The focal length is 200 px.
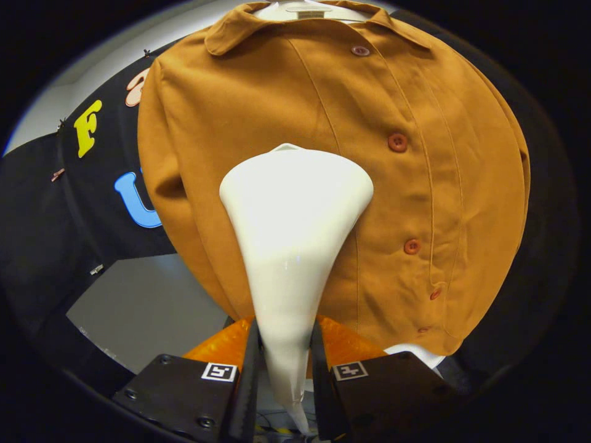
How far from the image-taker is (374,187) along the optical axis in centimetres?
14.7

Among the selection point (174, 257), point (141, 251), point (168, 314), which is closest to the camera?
point (168, 314)

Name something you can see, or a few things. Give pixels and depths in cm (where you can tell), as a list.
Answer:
- brown button-up jacket (418, 154): 12.9 cm
- white garment steamer (290, 221)
- pale hanger (306, 9)

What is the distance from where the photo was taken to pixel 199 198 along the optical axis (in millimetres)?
157

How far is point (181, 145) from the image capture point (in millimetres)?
144

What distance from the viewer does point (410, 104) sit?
4.53 inches

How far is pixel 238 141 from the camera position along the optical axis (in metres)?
0.142

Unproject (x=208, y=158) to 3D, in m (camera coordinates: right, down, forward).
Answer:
(-0.071, -0.060, 0.148)

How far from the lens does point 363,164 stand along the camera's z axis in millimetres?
141

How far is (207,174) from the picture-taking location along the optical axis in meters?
0.152

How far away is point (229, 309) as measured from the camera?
199 mm

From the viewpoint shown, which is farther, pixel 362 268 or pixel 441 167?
pixel 362 268

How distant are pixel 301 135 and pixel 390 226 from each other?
10.8cm

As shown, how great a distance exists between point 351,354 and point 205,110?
0.711 feet

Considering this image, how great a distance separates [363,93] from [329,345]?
0.193 m

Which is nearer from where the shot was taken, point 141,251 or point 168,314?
point 168,314

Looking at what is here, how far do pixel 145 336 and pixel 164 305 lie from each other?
72 millimetres

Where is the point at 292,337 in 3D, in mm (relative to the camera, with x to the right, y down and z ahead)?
(-1, 79, 101)
